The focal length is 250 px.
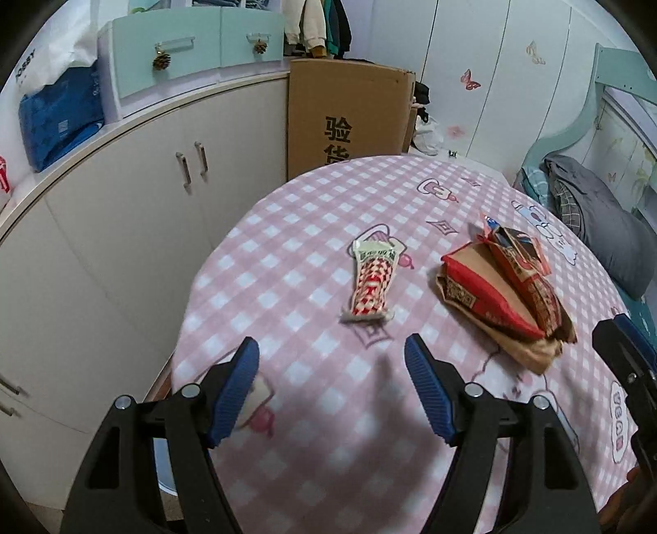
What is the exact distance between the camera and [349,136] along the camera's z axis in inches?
33.74

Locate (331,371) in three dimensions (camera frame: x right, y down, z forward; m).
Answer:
(0.000, 0.056, 0.136)

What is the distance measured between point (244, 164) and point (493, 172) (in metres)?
1.401

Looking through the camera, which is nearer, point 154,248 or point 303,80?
point 154,248

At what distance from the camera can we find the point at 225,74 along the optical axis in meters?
0.592

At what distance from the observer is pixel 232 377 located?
8.5 cm

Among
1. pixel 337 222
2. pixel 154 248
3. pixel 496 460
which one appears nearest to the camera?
pixel 496 460

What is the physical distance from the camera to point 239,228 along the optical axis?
0.684ft

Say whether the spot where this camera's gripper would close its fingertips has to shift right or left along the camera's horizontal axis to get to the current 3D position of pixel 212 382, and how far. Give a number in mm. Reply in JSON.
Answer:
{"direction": "left", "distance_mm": 43}

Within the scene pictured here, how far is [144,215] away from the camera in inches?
18.89

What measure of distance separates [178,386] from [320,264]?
0.130 metres

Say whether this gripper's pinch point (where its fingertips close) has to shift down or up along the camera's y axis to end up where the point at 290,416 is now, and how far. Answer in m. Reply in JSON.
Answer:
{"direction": "down", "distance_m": 0.040}

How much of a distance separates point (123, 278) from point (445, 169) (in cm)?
72.0

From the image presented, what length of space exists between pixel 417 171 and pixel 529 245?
0.191 m

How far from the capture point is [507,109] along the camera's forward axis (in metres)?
0.974

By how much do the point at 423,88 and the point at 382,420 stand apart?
4.948ft

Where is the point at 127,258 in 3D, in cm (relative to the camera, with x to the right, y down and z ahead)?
(-49.2, -3.7, 46.6)

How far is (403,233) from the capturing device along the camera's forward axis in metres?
0.222

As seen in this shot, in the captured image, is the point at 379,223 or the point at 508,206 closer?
the point at 379,223

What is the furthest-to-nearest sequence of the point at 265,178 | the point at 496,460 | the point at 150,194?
the point at 265,178
the point at 150,194
the point at 496,460

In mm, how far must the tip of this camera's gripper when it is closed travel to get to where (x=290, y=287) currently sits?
56

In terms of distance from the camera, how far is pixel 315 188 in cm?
25.9

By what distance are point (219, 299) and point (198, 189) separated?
0.622 metres

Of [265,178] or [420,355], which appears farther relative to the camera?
[265,178]

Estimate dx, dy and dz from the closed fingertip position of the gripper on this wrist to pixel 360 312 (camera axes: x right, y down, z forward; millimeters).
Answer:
(19, -11, 21)

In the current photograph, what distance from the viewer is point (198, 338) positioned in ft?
0.460

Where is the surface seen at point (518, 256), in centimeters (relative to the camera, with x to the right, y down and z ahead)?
(13.3, -1.3, 14.2)
